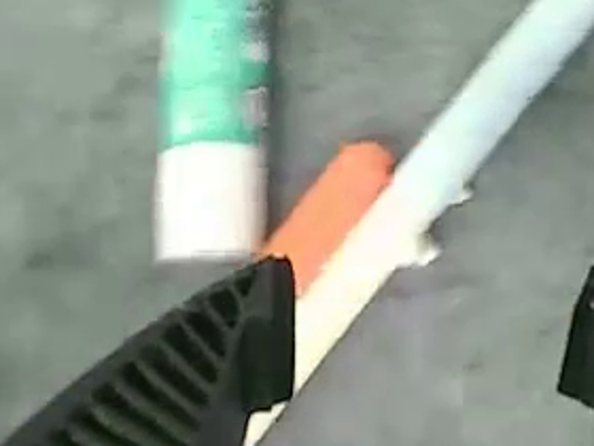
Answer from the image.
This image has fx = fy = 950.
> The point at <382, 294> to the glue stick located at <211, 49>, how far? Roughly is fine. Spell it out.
sixty-two millimetres
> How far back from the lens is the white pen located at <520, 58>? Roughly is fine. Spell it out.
one hundred eighty-eight millimetres
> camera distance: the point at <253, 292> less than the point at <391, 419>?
yep
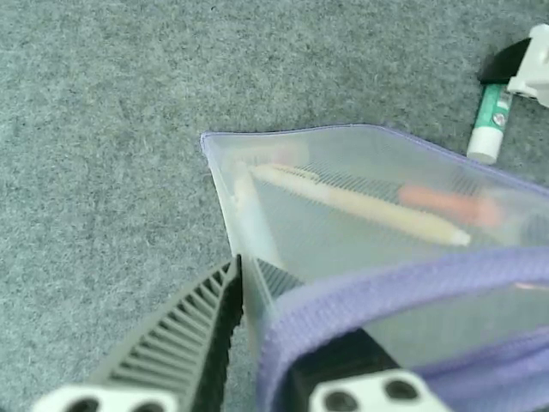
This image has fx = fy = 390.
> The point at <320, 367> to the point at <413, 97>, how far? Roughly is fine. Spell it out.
two hundred sixty-one millimetres
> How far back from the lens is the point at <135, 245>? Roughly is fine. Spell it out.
two hundred sixty-five millimetres
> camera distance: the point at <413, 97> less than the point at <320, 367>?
nope
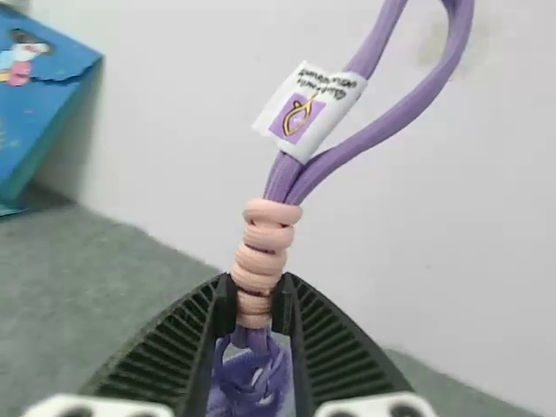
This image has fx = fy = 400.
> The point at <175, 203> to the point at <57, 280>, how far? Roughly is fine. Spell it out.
one hundred eighty-one millimetres
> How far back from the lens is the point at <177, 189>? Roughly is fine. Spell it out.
five hundred sixty-seven millimetres
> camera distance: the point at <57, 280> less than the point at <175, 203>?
yep
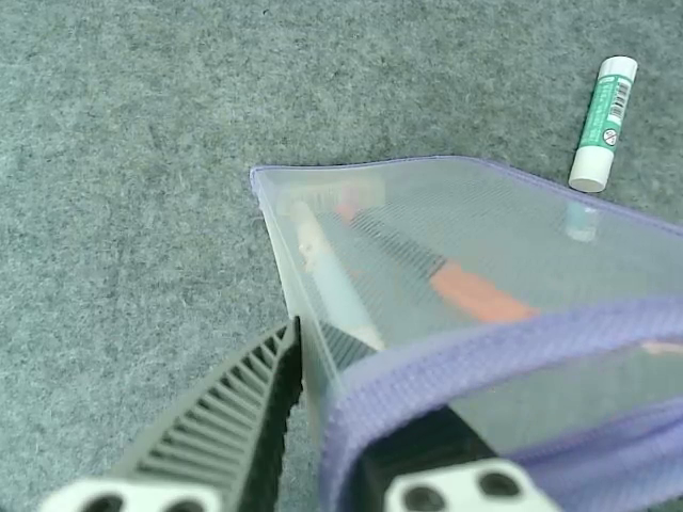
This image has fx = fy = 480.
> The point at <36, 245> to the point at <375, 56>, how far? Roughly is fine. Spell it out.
two hundred twenty-one millimetres
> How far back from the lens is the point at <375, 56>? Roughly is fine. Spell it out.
two hundred ninety-four millimetres
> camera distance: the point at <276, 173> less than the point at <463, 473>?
nope
